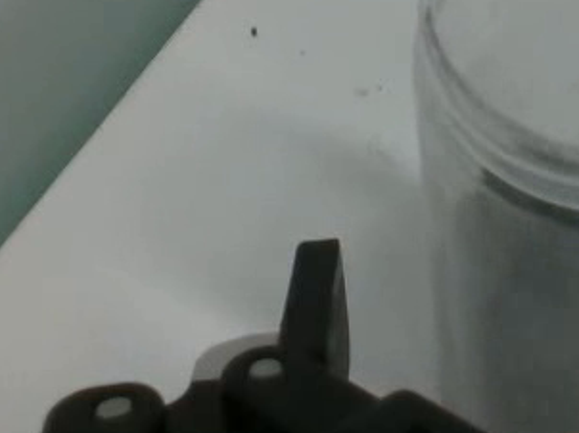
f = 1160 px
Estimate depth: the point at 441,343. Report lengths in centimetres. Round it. Approximately 33 centimeters
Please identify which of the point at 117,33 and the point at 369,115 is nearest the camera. The point at 369,115
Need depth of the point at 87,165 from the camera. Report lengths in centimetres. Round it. Approximately 37 centimeters
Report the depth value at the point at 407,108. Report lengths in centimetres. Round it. Approximately 37 centimeters
